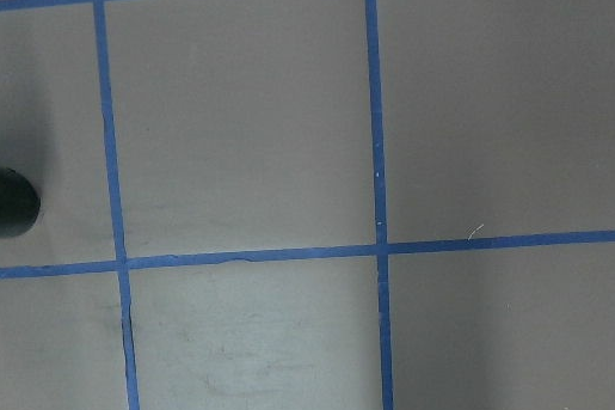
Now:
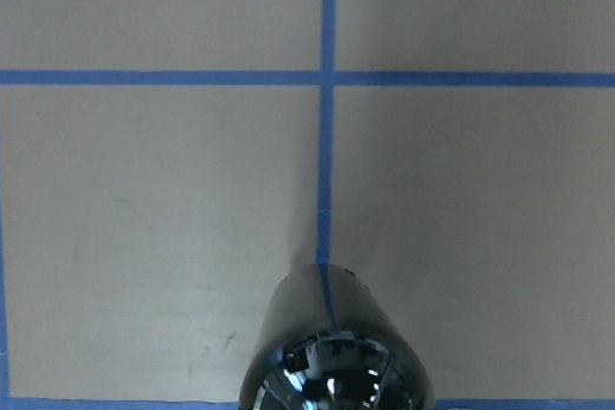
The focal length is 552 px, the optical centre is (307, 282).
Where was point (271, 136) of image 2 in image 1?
[60, 47]
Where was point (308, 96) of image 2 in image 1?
[86, 12]
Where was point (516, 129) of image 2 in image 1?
[253, 22]
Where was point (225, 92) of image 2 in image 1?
[22, 15]
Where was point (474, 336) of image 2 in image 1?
[240, 198]
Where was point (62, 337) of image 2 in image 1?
out of view
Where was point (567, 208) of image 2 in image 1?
[303, 84]
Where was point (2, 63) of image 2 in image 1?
out of view
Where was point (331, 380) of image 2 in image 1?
out of view
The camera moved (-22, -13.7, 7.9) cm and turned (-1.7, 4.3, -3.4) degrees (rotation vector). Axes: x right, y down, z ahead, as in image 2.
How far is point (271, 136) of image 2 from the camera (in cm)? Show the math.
Same point in image 1: (60, 47)
Lens distortion: small
Corrected for the turn = (60, 47) rotated by (1.7, -4.3, 3.4) degrees = (20, 2)
Parallax in x = 20 - 271 = -251 px
Pixels from centre = 20 - 307 = -287 px
Depth = (focal length * move right - pixels from centre * move ahead) / parallax = (552 * (-22) - (-287) * 7.9) / (-251) = (-12144 - (-2267.3)) / (-251) = -9876.7 / (-251) = 39.3 cm
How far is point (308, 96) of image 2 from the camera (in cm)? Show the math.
Same point in image 1: (86, 12)
Lens distortion: small
Corrected for the turn = (86, 12) rotated by (1.7, -4.3, 3.4) degrees = (50, -33)
Parallax in x = 50 - 308 = -258 px
Pixels from centre = 50 - 307 = -257 px
Depth = (focal length * move right - pixels from centre * move ahead) / parallax = (552 * (-22) - (-257) * 7.9) / (-258) = (-12144 - (-2030.3)) / (-258) = -10113.7 / (-258) = 39.2 cm
